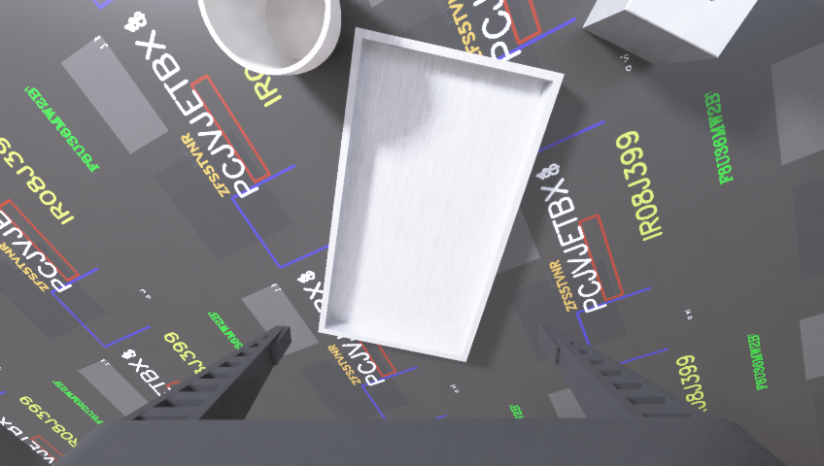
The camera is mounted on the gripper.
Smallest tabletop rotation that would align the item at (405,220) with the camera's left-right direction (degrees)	78
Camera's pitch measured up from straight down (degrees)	22
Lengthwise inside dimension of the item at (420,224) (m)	0.221
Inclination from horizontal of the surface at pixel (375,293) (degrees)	0
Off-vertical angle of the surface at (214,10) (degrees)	1
